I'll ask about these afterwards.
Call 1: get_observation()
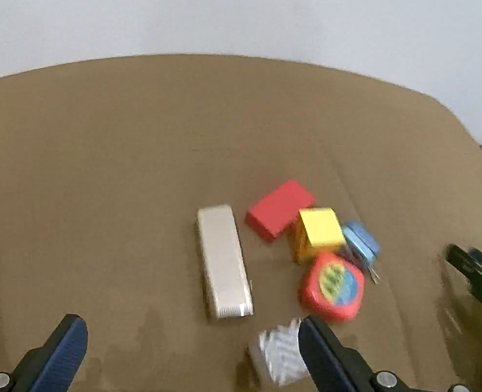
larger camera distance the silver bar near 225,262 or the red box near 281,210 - the red box
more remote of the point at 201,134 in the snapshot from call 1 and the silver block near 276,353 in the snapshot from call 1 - the point at 201,134 in the snapshot from call 1
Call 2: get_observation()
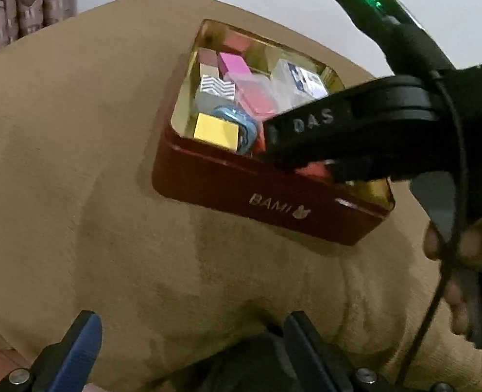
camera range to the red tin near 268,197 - 0.184 metres
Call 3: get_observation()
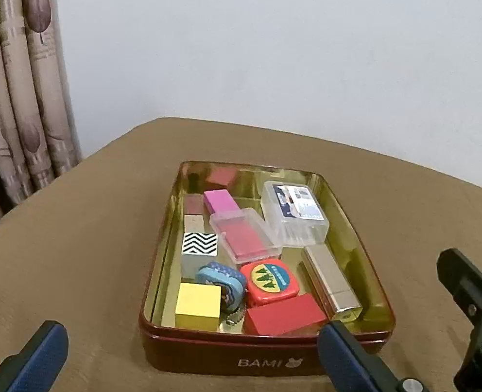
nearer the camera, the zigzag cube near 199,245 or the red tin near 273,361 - the red tin
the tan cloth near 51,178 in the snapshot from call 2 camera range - 0.173 metres
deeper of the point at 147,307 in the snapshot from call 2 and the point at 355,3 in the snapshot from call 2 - the point at 147,307 in the snapshot from call 2
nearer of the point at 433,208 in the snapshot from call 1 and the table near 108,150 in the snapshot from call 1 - the table near 108,150 in the snapshot from call 1
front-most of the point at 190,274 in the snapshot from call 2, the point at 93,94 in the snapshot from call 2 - the point at 190,274 in the snapshot from call 2
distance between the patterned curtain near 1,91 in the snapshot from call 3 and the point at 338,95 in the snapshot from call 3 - 0.786 metres
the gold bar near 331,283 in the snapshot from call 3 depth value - 0.239 metres
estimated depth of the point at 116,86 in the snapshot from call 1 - 0.330 metres
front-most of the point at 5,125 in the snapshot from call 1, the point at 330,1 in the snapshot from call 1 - the point at 5,125 in the snapshot from call 1
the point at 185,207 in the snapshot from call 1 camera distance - 0.226 metres
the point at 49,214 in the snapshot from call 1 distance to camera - 0.199 metres
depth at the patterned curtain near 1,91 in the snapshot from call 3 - 0.524 metres
